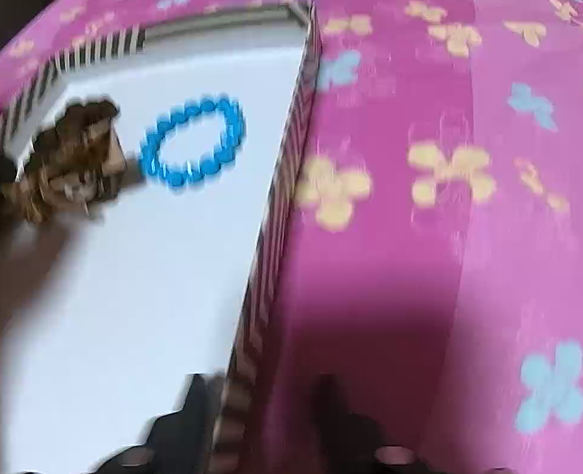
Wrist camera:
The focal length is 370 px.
How far away does the spot at pixel 522,209 sit from the point where this was shot in cm? 14.9
Could you estimate how far the spot at pixel 517,313 is from the camera in cm? 12.6
In three-dimensional space, how far apart are the spot at pixel 185,382 and the spot at pixel 358,20 in cm? 27.2
How far into the scene is the spot at pixel 358,20, counting from the camera in cm? 25.0
